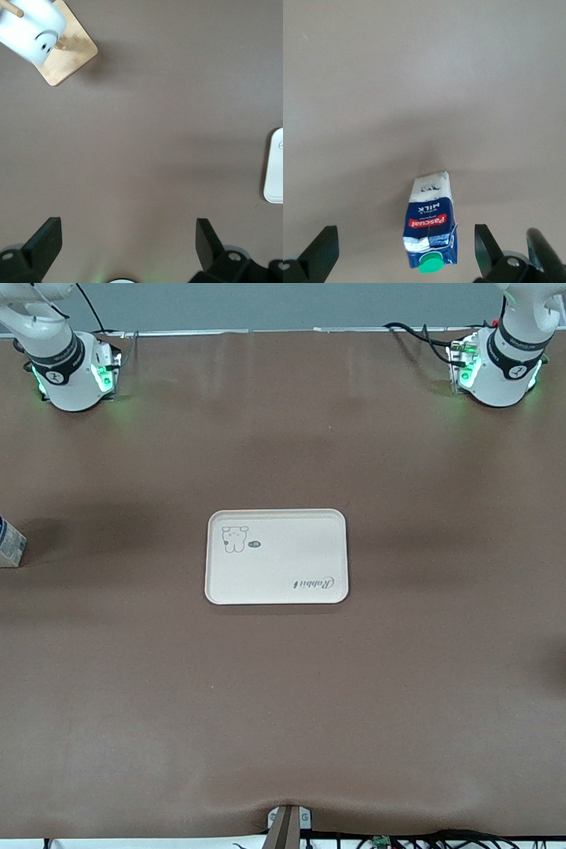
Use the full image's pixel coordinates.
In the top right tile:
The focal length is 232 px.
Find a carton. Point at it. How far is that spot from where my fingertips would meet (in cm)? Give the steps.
Where the fingertips would meet: pixel (406, 228), depth ≈ 16.4 cm
Carton: pixel (431, 230), depth ≈ 27.4 cm
Forward = object depth - fingertip depth = 27.4 - 16.4 = 11.0 cm
Right of the fingertips ≈ 2.2 cm
Down from the fingertips ≈ 4.3 cm
Straight-line distance = √(forward² + right² + down²) = √(11.0² + 2.2² + 4.3²) = 12.0 cm
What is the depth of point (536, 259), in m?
0.12
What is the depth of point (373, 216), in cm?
53.2
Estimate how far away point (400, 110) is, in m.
0.47
